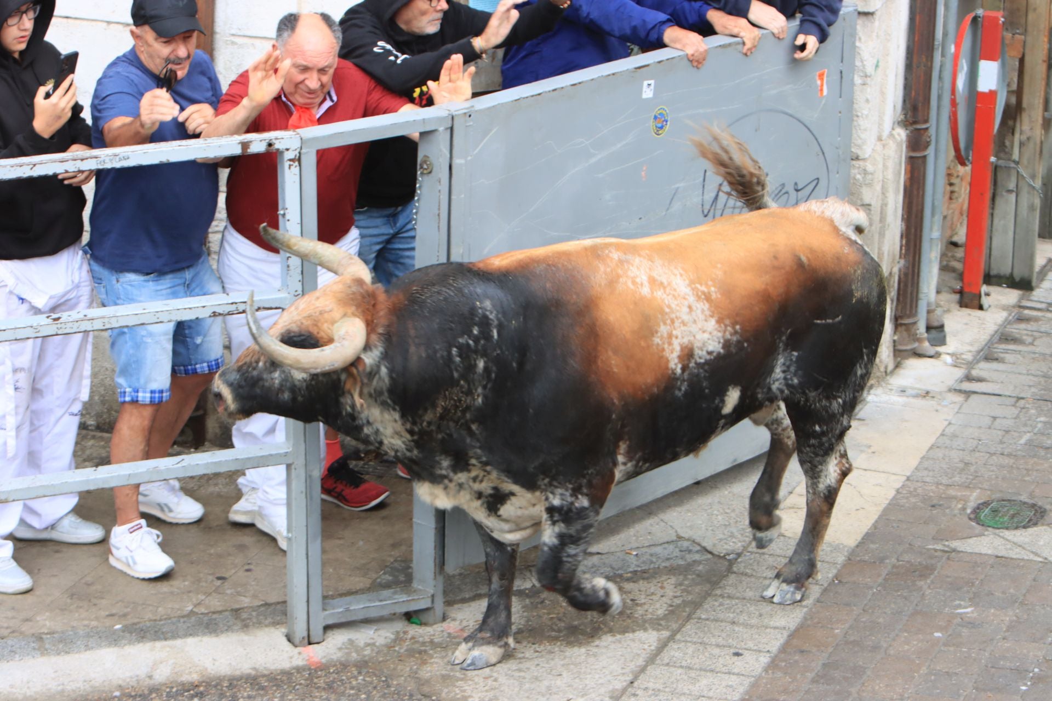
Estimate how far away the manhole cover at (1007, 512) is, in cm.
1086.7
